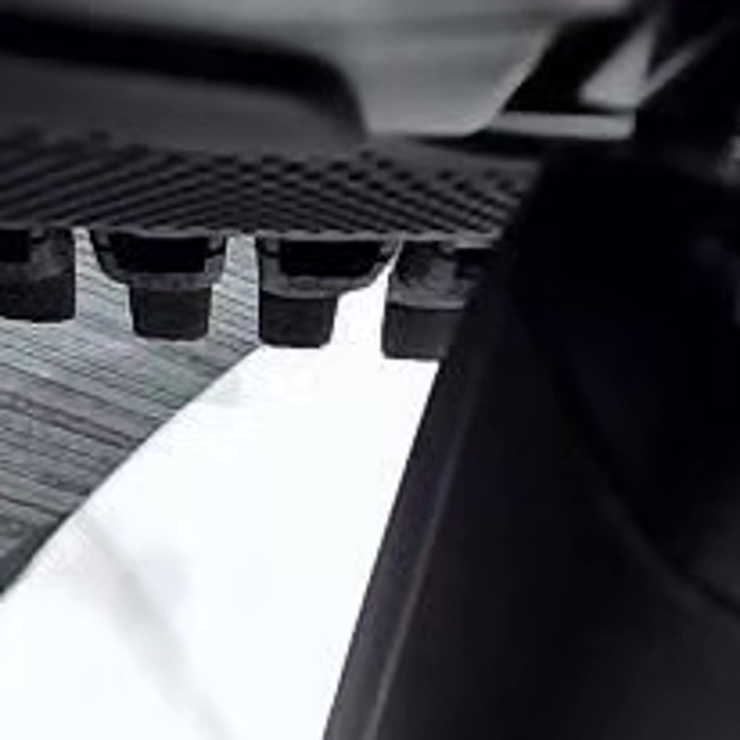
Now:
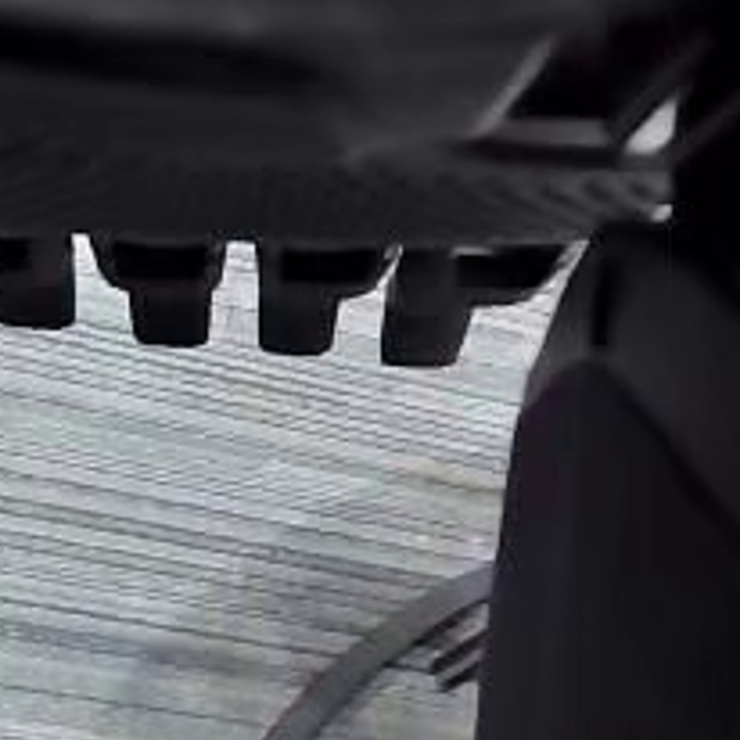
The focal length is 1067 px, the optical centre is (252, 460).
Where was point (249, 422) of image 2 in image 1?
hidden
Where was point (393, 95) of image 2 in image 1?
on the gripper
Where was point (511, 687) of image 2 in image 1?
on the gripper
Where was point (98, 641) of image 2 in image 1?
out of view
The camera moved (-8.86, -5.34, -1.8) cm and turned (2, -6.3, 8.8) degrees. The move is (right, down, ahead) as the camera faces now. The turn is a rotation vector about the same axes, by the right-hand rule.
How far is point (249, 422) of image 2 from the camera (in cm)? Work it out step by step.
Match in image 1: hidden, so can't triangulate
Depth ≈ 68.0 cm
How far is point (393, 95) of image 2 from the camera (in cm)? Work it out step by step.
Match in image 1: it moves with the camera, so can't triangulate
Depth ≈ 5.9 cm
